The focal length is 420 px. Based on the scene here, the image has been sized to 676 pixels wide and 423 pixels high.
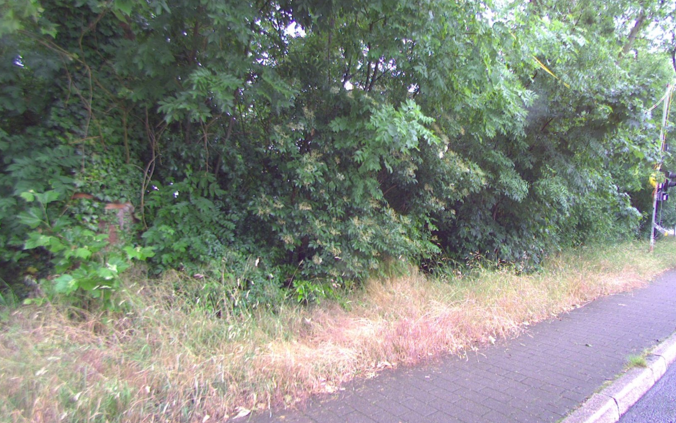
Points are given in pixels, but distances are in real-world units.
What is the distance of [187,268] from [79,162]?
4.43ft

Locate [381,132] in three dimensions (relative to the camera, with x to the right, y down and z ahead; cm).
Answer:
(40, -68, 375)

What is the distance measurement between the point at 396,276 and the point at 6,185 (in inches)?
183

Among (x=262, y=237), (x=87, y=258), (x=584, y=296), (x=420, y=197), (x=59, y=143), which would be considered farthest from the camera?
(x=584, y=296)

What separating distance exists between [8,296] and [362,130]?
352cm

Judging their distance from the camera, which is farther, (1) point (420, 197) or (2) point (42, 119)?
(1) point (420, 197)

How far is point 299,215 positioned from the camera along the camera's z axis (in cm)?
480

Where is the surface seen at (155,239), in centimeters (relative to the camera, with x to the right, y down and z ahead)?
(-177, 26, 414)

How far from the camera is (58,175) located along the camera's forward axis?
3.78 m

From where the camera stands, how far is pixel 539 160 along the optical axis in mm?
7842

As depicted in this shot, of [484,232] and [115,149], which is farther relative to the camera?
[484,232]

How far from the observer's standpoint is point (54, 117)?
3.91 m

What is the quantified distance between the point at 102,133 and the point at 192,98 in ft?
3.71

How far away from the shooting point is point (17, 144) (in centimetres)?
382

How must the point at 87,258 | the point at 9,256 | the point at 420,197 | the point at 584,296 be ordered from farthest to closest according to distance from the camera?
the point at 584,296 > the point at 420,197 > the point at 9,256 > the point at 87,258

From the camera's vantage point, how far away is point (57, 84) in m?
3.99

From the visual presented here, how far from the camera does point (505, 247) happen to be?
7.61m

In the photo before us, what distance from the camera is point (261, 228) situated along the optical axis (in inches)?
197

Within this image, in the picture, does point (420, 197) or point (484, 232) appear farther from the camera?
point (484, 232)

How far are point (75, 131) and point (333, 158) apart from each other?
2494mm

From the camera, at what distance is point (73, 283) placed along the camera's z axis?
10.0 feet

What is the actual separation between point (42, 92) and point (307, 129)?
246 cm

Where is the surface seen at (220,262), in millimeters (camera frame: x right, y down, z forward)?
(-1192, 507, 4281)
